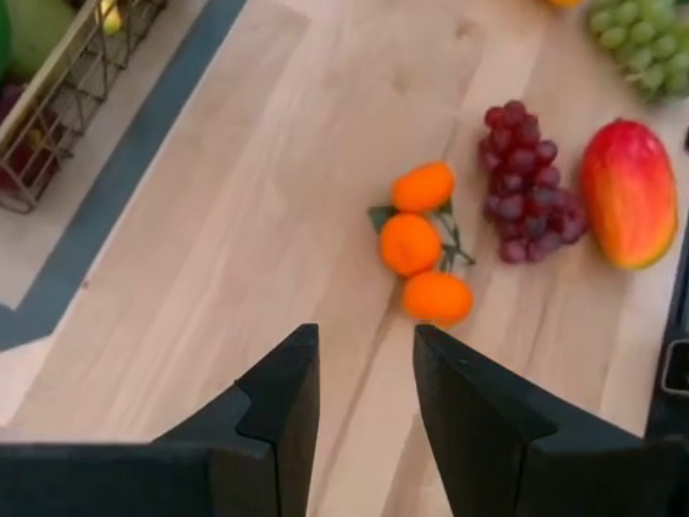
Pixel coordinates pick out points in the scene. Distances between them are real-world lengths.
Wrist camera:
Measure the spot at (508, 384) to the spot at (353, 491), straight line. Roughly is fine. 27 centimeters
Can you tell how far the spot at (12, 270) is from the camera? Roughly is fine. 28 centimeters
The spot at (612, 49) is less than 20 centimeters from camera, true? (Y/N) N
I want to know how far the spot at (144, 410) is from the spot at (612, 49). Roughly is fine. 50 centimeters
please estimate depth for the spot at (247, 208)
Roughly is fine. 32 centimeters
